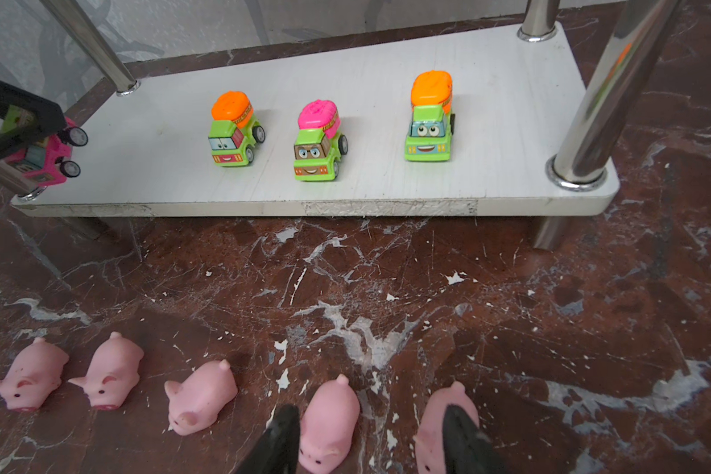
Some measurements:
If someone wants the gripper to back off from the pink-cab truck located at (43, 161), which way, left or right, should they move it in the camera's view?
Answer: right
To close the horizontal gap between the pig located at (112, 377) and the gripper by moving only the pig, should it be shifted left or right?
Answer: right
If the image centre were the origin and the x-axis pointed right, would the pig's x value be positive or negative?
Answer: negative
